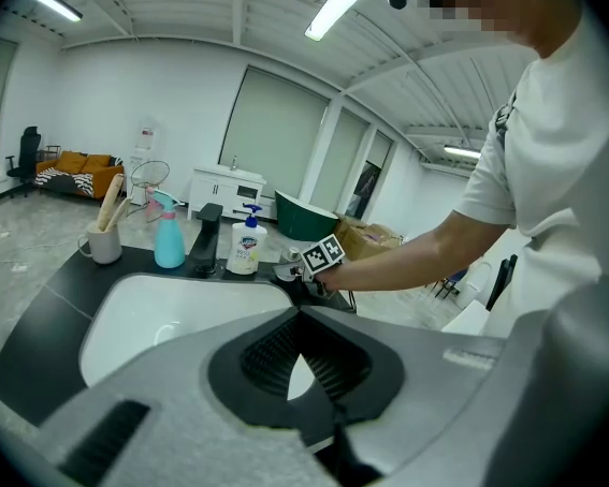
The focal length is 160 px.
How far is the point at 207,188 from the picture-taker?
1.910 metres

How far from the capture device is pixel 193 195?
1.885 meters

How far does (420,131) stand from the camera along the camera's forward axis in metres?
2.503

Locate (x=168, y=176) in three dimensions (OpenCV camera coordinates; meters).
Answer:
(-2.193, -1.056, 1.966)

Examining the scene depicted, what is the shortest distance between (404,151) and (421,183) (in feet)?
3.857

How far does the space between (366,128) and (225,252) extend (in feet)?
11.910

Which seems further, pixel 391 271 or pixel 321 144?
pixel 321 144

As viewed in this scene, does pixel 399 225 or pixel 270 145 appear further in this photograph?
pixel 399 225

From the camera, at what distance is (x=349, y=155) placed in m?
3.069

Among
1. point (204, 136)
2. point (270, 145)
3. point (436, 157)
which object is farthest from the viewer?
point (436, 157)

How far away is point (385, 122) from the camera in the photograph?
2.820 meters

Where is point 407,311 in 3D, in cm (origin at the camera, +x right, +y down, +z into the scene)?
(137.6, 92.4, 192.2)

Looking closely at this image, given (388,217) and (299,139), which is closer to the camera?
(299,139)

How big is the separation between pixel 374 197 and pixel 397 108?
2.046 m

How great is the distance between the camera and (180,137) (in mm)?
1788

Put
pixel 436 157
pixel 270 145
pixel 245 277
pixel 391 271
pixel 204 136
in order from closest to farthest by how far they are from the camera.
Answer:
pixel 391 271 → pixel 245 277 → pixel 204 136 → pixel 270 145 → pixel 436 157

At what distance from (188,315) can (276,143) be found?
9.472ft

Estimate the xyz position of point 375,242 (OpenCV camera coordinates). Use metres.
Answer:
(1.176, 0.001, 2.595)

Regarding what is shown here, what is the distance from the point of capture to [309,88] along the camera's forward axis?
2.101m

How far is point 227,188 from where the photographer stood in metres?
2.017

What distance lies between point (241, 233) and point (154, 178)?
2752mm

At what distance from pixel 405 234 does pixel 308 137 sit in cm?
388.8

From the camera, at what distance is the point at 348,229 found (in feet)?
9.579
